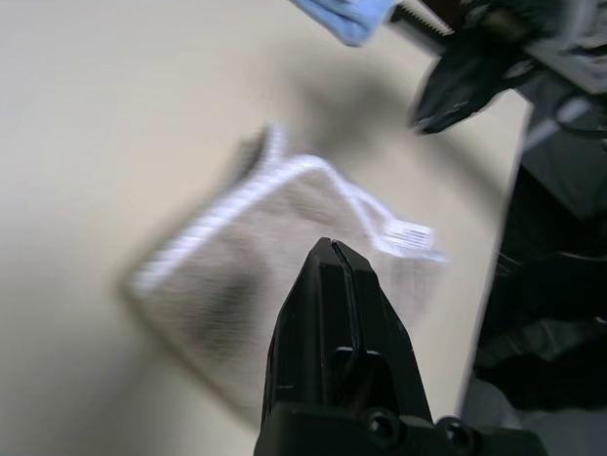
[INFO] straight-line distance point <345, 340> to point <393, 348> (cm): 1
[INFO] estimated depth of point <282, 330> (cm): 9
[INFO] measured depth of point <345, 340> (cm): 8
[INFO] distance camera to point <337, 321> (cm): 9
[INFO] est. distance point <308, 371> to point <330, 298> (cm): 2
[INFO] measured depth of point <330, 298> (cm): 9
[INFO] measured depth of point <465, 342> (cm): 31
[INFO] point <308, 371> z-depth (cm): 8
